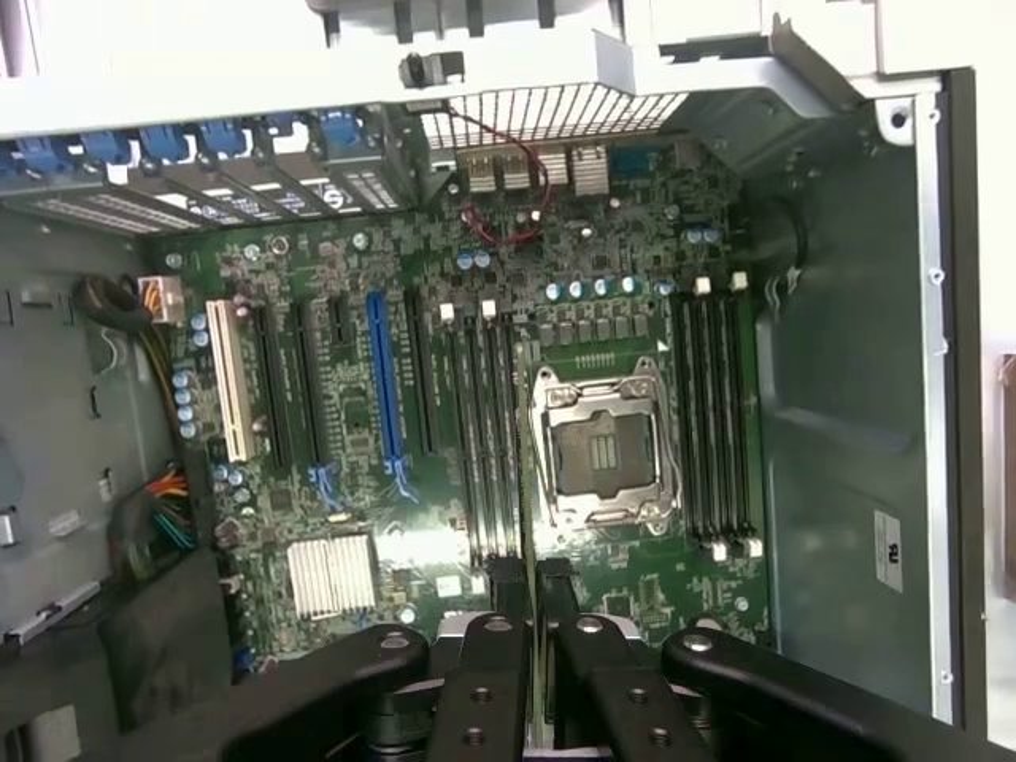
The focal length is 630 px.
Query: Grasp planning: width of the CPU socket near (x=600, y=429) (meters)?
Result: 0.075 m
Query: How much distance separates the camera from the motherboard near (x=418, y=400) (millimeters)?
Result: 335 mm
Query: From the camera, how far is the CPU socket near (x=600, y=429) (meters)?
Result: 0.347 m
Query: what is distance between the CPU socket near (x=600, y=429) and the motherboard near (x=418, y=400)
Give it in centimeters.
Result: 10.1 cm
